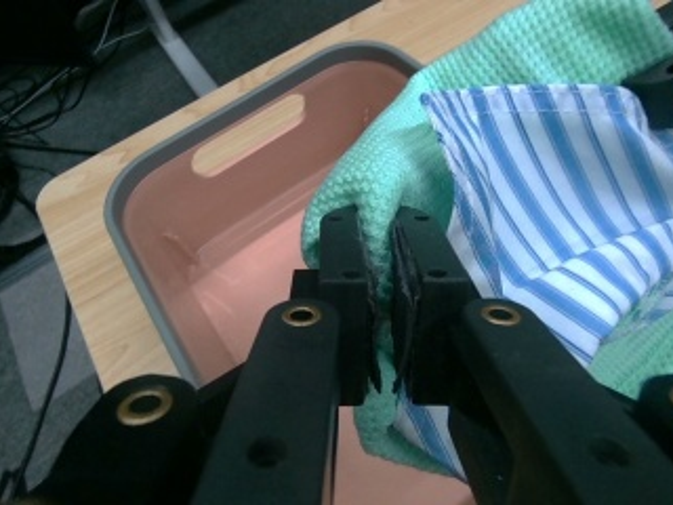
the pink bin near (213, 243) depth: 32.2 cm.
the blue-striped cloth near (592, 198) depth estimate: 11.5 cm.
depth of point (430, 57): 40.1 cm.
